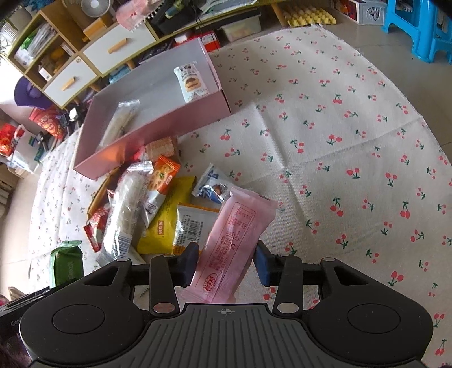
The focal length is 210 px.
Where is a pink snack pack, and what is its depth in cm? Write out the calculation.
Position in the image: (231, 249)
Edges: (207, 240), (250, 262)
Size in the image = sqrt((250 - 207)**2 + (262 - 240)**2) = 48 px
Real size ~ 2.9 cm
Depth = focal length * real size / size in the image = 210 * 2.9 / 48 = 12.7 cm
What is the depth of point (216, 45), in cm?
89.3
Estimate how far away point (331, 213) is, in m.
0.178
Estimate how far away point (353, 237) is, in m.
0.163
